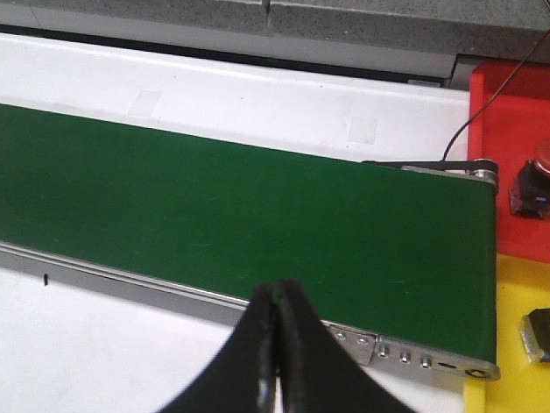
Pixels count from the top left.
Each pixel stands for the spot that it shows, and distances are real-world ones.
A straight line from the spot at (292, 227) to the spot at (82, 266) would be 17.2 centimeters long.
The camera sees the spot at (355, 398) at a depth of 6.5 centimeters.
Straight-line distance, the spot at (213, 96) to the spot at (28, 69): 27.8 centimeters.
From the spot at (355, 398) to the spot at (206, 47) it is 58.5 centimeters.
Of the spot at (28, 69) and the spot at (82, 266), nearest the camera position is the spot at (82, 266).
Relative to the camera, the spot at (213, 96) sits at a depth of 55.0 centimeters.
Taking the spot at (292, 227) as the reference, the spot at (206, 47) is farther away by 23.2 centimeters.
